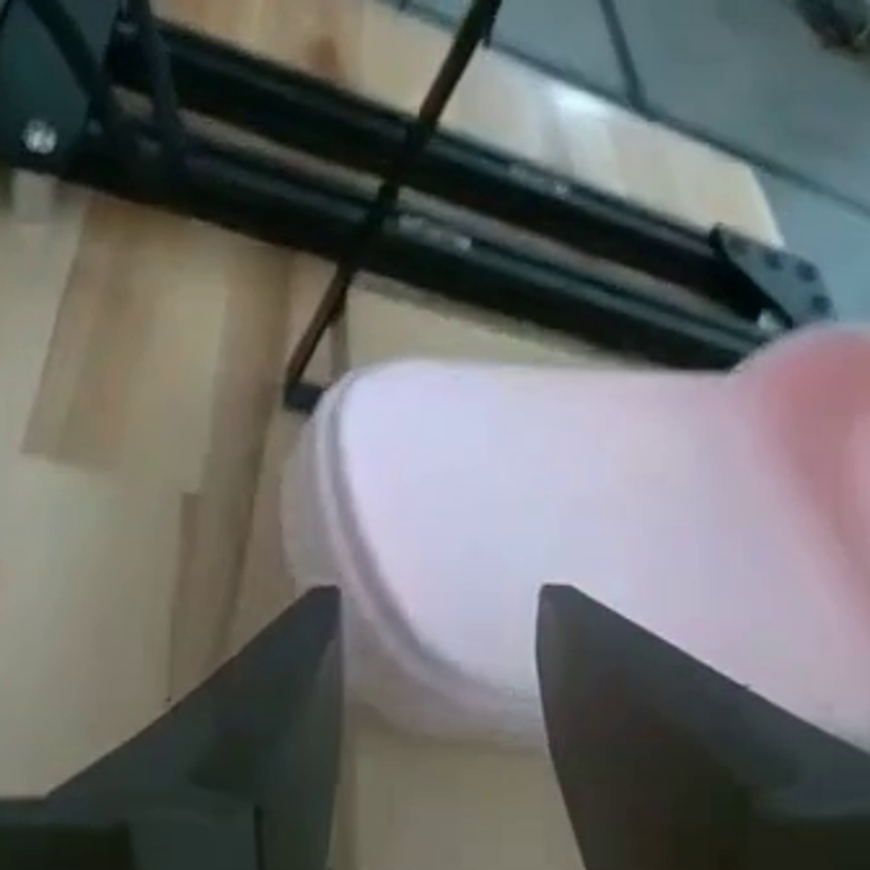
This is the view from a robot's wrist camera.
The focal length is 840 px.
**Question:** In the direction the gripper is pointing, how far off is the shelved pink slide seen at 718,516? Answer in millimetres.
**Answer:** 86mm.

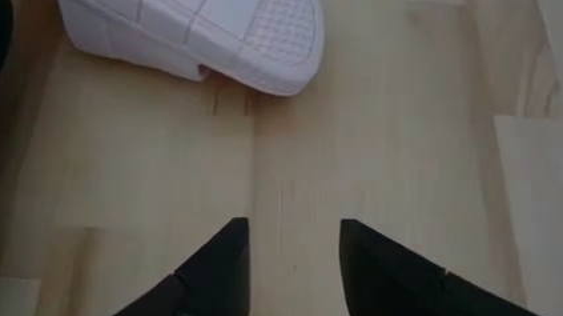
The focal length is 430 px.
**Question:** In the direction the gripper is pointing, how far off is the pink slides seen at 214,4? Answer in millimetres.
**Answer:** 102mm.

